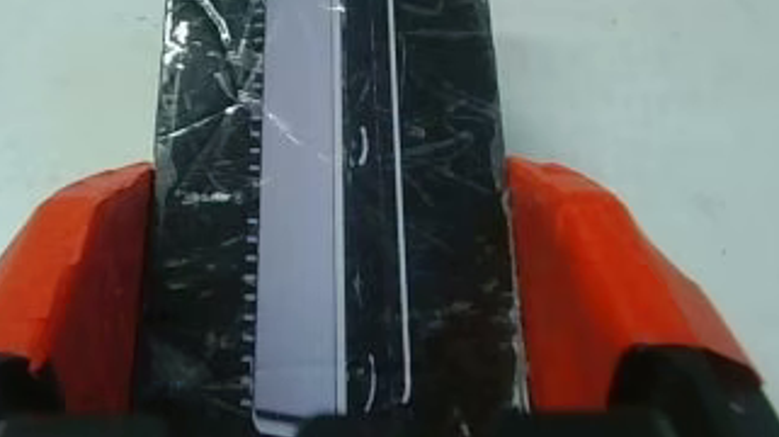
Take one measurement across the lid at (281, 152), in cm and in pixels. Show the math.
Physical span ≈ 5.8 cm
Edges: (156, 152), (503, 152)
Span in the image = 503 − 156 = 347 px
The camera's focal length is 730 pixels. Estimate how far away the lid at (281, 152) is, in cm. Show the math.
Distance from the camera = focal length × physical span / span in the image = 730 × 5.8 / 347 = 12.2 cm
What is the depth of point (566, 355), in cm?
9.5
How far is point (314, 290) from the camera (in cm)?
11.2
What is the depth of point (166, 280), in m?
0.113
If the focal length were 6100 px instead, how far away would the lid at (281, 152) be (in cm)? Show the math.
Distance from the camera = focal length × physical span / span in the image = 6100 × 5.8 / 347 = 102.0 cm
